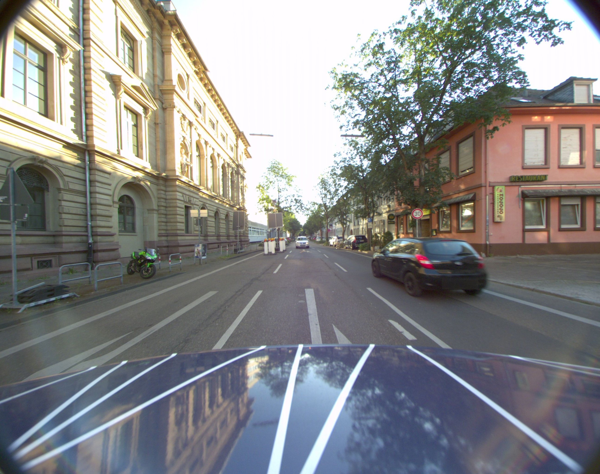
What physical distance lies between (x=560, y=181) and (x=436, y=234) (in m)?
6.74

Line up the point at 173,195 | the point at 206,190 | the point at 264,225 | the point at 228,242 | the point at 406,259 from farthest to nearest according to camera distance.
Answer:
1. the point at 264,225
2. the point at 228,242
3. the point at 206,190
4. the point at 173,195
5. the point at 406,259

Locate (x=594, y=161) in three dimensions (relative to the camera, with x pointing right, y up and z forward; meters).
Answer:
(16.70, 4.45, 12.01)

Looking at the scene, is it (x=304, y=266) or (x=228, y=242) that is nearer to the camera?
(x=304, y=266)

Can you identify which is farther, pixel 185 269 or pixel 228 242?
pixel 228 242

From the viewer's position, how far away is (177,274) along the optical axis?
10.0 meters

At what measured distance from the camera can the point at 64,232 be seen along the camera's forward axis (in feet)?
29.3

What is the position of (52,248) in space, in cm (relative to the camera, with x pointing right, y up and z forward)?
(-1030, -37, 874)

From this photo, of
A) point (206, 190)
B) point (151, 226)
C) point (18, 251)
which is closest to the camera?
point (18, 251)

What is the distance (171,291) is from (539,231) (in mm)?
18672

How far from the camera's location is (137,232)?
43.6 feet

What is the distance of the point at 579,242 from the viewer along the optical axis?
1206 centimetres

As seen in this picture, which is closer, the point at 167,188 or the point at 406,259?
the point at 406,259

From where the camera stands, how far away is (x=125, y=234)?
1248 cm

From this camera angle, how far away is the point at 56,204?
8.77 m

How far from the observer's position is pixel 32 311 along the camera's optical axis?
15.3ft

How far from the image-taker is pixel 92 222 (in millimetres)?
9946

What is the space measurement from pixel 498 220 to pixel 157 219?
20867 millimetres

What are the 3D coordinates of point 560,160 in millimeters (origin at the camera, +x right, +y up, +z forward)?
(14814, 4500, 12038)

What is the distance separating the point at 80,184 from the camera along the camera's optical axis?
9666 mm

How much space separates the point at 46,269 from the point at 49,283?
1142 millimetres

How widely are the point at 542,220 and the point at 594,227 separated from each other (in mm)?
2924

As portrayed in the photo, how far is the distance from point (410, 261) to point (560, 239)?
13.7 metres
